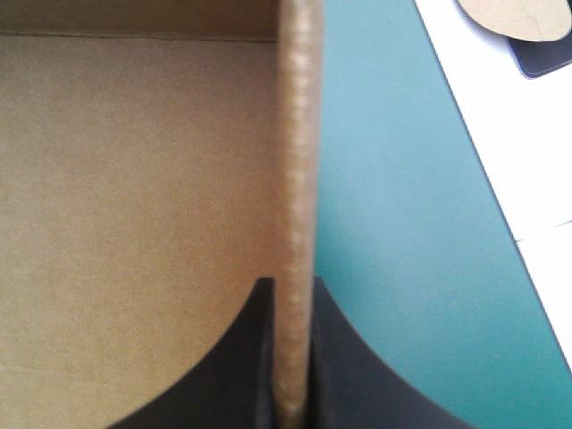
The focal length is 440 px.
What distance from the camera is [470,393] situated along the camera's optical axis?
0.854ft

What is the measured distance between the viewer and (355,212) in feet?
0.898

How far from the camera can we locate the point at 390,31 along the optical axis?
28.2 cm

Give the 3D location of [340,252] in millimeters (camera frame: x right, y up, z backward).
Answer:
(34, -36, -272)

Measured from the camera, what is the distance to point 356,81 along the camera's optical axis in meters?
0.281

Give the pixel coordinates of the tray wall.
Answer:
(299, 179)

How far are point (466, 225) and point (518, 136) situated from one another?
26.7 centimetres

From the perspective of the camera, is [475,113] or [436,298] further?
[475,113]

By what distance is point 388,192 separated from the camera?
0.897 ft

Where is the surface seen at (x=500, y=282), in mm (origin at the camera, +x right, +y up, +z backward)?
(127, -53, -264)

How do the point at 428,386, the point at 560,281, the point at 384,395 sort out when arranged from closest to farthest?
the point at 384,395
the point at 428,386
the point at 560,281

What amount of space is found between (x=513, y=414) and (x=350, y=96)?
0.693 ft

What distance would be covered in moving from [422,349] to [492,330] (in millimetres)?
43

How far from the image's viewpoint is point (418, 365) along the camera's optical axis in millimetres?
263

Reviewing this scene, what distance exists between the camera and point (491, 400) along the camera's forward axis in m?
0.259

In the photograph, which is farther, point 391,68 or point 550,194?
point 550,194

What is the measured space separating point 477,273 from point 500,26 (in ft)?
1.109

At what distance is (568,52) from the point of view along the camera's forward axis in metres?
0.477
